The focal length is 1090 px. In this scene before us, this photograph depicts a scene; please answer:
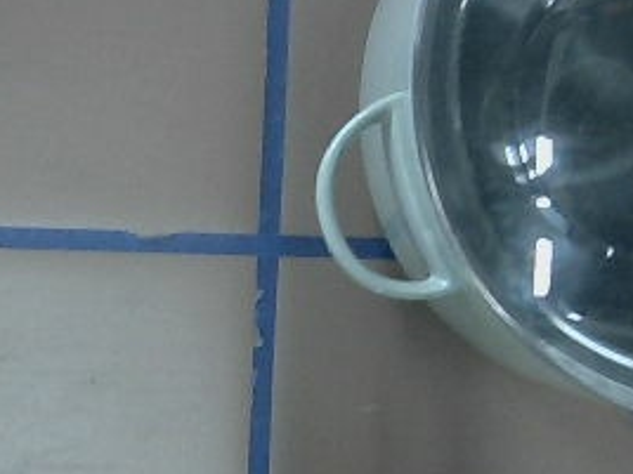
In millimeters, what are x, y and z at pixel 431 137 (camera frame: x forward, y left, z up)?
(380, -39, 33)

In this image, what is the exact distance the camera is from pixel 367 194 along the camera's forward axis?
0.493 metres

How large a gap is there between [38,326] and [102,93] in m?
0.109

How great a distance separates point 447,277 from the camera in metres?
0.392

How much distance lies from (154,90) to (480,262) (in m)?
0.186

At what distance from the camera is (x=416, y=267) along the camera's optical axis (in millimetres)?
418

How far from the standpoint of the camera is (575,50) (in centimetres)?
40.3

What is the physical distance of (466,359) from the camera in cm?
50.3

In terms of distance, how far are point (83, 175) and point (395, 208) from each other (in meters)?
0.155

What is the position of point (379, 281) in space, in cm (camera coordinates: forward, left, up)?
(40.2, -2.3, -1.7)

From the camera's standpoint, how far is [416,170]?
38.4cm

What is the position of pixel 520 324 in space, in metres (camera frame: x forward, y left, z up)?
(0.383, -0.071, -0.031)

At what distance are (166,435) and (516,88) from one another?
21.7 cm

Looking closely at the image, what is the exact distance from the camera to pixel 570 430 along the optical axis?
50.6 cm

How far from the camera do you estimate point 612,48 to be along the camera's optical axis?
40.4 cm

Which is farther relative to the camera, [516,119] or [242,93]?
[242,93]

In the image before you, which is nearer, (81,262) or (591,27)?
(591,27)

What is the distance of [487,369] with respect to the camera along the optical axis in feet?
1.654

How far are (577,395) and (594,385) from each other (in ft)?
0.442

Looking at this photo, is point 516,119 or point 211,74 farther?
point 211,74

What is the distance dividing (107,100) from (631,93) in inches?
8.81
